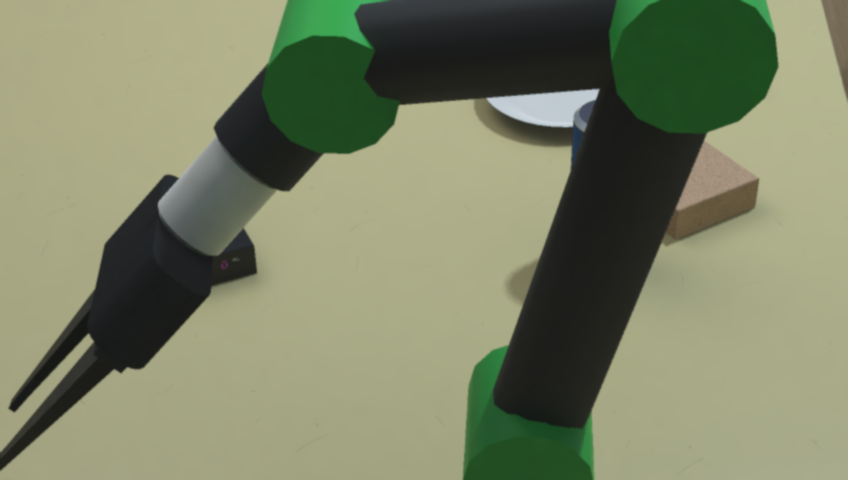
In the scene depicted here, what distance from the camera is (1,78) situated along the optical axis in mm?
1420

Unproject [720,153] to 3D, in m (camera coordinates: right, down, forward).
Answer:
(0.255, -0.074, 1.238)

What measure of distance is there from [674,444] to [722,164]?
12.42 inches

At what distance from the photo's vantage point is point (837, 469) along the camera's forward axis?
38.48 inches

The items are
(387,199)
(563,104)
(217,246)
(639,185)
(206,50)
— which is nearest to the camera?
(639,185)

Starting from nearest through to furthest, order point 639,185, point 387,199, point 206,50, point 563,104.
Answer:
point 639,185 → point 387,199 → point 563,104 → point 206,50

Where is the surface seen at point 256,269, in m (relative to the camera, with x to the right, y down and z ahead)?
(-0.135, 0.024, 1.158)

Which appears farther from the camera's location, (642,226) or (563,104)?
(563,104)

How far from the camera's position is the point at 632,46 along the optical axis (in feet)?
1.964

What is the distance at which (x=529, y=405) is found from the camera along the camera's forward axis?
0.741m

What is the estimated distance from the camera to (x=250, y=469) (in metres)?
0.985

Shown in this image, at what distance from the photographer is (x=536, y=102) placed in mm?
1361

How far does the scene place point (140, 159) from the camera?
1299 mm

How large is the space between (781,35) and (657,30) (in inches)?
36.32

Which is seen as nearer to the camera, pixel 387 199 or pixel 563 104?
pixel 387 199

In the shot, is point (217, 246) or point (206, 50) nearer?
point (217, 246)

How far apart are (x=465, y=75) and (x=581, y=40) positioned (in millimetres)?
66

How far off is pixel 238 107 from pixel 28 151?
63.0 centimetres

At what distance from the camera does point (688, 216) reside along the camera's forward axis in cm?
118.2

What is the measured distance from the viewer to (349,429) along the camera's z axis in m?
1.015

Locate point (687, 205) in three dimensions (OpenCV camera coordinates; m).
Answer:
(0.215, -0.028, 1.176)

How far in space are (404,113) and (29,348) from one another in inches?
17.14

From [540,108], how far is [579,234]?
0.685m
